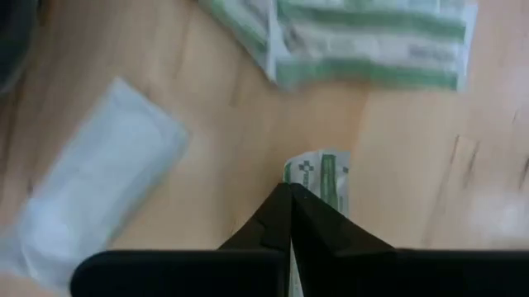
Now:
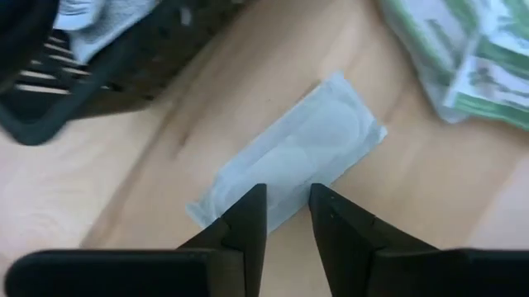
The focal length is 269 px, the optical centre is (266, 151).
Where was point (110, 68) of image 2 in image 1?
out of view
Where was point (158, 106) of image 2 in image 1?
out of view
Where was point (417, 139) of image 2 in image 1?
[267, 112]
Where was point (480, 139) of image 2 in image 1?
[325, 94]
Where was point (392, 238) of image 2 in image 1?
on the gripper
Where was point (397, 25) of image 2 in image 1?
[207, 4]
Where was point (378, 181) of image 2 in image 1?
[243, 164]
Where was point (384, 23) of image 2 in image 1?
[199, 3]
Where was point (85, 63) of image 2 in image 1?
out of view
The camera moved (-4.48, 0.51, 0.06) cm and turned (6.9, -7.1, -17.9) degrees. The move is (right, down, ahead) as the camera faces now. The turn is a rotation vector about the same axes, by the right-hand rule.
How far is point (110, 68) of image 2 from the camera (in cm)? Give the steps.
Match in image 1: out of view, so can't triangulate
Depth by eye ≈ 6.4 cm
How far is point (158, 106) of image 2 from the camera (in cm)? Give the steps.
Match in image 1: out of view, so can't triangulate
Depth by eye ≈ 11.5 cm
